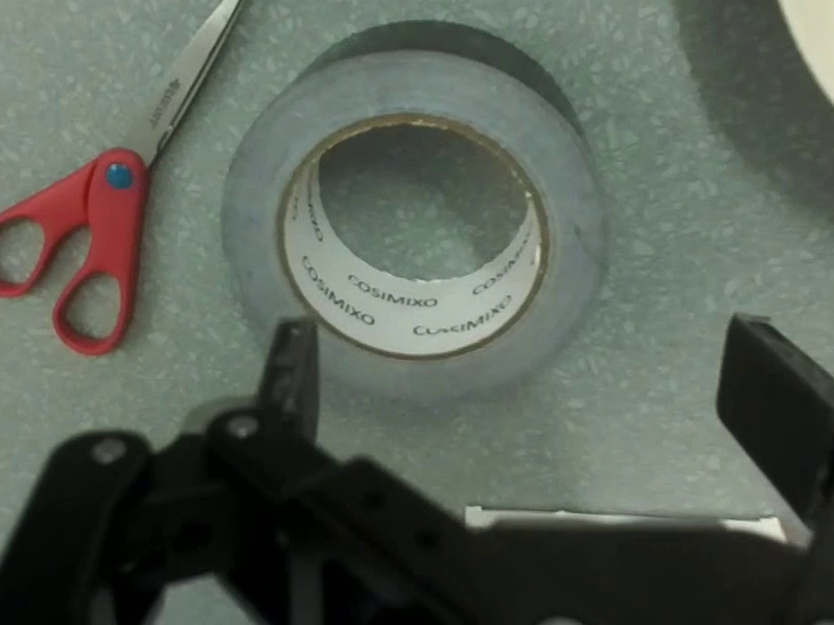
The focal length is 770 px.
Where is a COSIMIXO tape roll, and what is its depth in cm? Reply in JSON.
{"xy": [422, 339], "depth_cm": 25.6}
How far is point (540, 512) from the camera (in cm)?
32.9
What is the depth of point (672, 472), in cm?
31.2
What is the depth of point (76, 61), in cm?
27.4
